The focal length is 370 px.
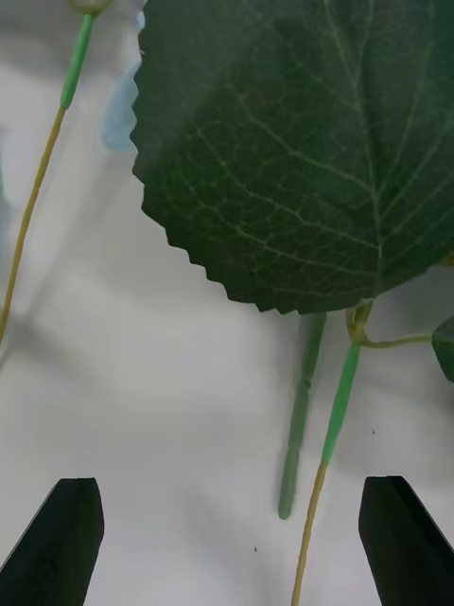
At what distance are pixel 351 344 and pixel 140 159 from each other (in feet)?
0.367

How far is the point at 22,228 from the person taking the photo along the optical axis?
175 mm

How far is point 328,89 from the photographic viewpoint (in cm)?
6.7

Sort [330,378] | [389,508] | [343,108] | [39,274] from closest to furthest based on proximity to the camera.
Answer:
1. [343,108]
2. [389,508]
3. [330,378]
4. [39,274]

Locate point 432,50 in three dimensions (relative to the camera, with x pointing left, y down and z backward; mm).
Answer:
(-37, -45, -65)

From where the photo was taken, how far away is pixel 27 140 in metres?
0.180

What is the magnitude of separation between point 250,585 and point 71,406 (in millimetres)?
120

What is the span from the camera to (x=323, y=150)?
0.071 metres

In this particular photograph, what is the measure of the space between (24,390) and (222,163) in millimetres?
174

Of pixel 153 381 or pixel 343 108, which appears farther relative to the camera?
pixel 153 381

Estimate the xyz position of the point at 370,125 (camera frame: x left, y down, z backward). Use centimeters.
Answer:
(-2.8, -3.4, -6.9)

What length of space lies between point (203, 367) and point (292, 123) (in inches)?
4.67

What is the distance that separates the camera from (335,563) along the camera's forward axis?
16.1 centimetres

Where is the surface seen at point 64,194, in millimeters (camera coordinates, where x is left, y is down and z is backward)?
(75, -53, -177)

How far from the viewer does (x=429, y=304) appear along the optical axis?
0.144 metres

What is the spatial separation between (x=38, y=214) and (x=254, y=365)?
0.128 metres

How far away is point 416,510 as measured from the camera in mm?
87

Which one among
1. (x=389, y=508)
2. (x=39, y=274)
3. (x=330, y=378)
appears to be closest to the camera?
(x=389, y=508)

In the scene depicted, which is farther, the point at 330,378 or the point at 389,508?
the point at 330,378

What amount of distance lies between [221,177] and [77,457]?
0.171 m

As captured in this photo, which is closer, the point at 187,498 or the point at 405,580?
the point at 405,580

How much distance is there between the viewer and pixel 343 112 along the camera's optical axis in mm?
68

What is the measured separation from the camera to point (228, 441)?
0.551 feet
